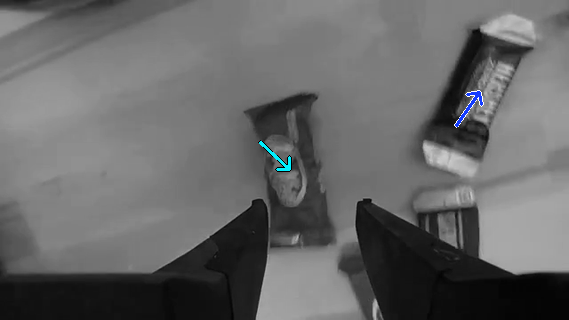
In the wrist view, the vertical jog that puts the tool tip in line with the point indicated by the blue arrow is 40 mm up.
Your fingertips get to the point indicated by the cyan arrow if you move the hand 9 mm left, 2 mm up and 40 mm forward.
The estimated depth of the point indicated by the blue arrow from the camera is 139 mm.
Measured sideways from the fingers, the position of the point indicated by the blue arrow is 83 mm right.
